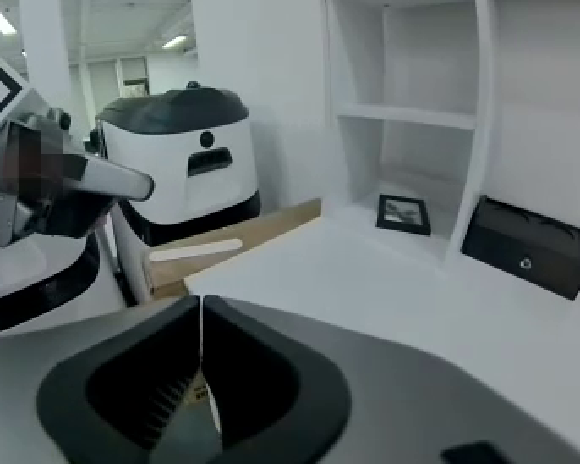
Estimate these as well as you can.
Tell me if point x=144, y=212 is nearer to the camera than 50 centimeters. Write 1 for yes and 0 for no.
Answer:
0
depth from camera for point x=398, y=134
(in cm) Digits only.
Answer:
66.5
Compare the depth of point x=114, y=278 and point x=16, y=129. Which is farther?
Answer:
point x=114, y=278
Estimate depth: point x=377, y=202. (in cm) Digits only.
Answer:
67.1
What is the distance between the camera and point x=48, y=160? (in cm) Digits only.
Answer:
12.7
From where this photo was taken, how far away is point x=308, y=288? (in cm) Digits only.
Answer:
42.8
